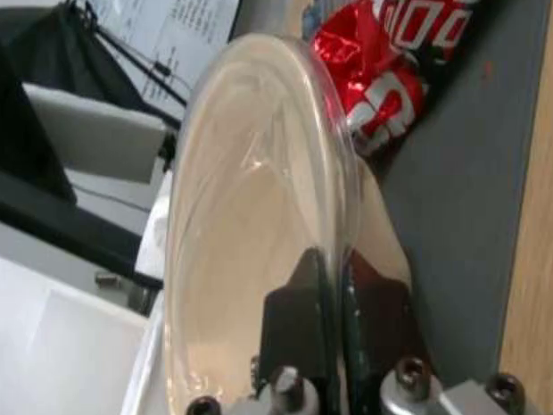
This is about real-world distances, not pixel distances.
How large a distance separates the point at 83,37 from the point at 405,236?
1.40m

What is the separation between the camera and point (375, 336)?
0.10m

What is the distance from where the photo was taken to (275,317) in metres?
0.11

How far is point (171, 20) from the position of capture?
8.707ft

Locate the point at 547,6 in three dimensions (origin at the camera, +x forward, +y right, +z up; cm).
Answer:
(14.8, 9.3, 5.2)

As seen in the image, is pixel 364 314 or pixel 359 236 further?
pixel 359 236

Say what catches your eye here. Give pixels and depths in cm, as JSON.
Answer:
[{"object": "lid", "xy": [258, 203], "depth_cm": 18.5}, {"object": "can", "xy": [400, 17], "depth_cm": 19.1}]

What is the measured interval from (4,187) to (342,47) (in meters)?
0.76

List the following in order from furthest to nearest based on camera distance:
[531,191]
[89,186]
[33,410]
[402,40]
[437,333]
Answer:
[89,186], [33,410], [402,40], [437,333], [531,191]

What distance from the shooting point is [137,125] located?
1.24 metres

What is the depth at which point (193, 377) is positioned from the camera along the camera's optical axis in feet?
0.68

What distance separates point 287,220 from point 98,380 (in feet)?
1.82

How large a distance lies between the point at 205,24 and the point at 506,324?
9.198 ft

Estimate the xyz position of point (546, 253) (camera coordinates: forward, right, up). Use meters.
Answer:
(0.120, 0.077, -0.010)

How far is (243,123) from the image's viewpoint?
18.8cm

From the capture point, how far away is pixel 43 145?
3.307 ft

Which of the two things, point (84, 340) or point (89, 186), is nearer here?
point (84, 340)

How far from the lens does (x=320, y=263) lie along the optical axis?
0.13 m
